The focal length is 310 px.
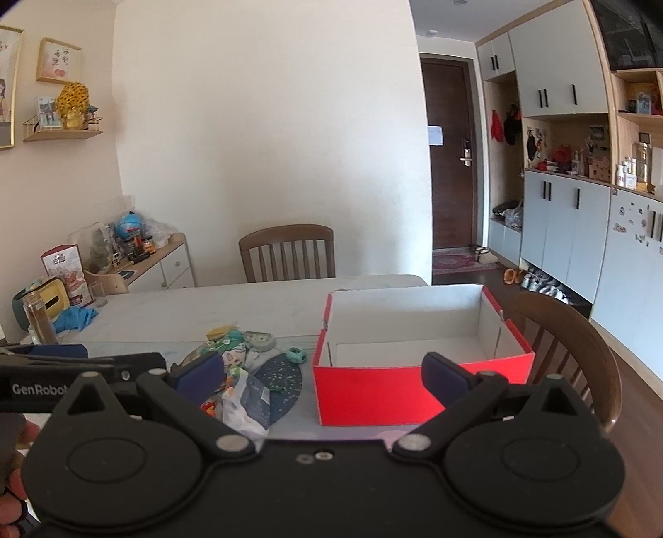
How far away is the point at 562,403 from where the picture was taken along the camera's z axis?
0.215 feet

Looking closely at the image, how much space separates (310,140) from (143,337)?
1.12 metres

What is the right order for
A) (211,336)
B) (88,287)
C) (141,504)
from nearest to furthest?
(141,504) < (211,336) < (88,287)

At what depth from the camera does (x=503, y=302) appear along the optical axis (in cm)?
209.9

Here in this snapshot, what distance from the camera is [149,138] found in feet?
4.20

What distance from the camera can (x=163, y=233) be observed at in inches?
54.37

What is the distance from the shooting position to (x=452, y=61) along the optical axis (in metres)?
2.36

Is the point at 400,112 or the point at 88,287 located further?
the point at 400,112

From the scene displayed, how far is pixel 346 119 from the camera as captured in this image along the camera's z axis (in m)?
1.29

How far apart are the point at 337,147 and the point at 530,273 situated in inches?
76.39

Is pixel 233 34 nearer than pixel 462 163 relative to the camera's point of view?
Yes

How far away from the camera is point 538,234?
80.90 inches

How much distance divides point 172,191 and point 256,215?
473 mm

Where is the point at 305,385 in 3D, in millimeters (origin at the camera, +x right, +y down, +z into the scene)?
(-32, 163, 471)

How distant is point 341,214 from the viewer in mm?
1475

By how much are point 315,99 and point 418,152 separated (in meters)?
0.56

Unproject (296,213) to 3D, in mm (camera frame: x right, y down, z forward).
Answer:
(-139, -337, 1466)

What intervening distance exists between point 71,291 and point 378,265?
4.583 ft

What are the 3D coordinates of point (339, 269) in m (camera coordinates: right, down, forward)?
(0.074, -0.072, 1.581)

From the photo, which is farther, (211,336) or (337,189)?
(337,189)

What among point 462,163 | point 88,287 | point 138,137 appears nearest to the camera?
point 88,287

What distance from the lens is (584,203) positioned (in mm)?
1445

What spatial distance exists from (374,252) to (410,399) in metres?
1.25
